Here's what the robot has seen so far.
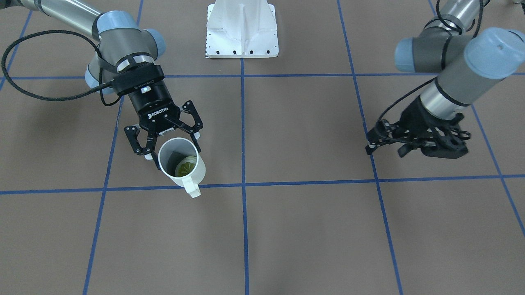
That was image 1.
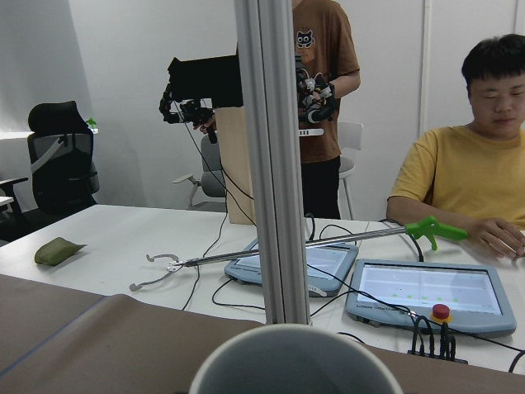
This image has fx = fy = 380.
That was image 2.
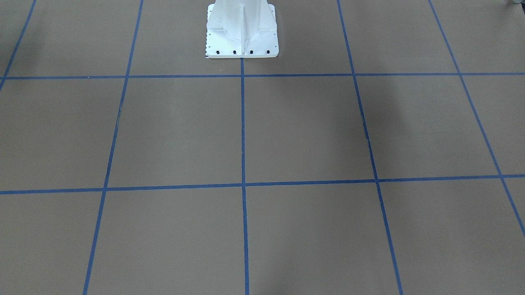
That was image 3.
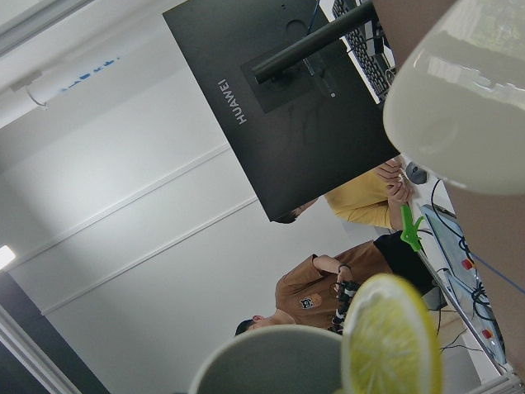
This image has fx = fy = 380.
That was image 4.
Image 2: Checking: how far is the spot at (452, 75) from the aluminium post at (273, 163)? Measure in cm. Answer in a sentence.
The distance is about 196.4 cm.
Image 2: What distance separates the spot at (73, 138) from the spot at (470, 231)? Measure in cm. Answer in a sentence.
The distance is about 257.4 cm.
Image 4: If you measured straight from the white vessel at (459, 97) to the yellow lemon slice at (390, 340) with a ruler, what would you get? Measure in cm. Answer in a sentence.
My estimate is 10.2 cm.
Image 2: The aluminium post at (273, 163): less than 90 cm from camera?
yes
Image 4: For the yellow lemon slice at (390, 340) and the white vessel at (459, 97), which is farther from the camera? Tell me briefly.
Farther: the yellow lemon slice
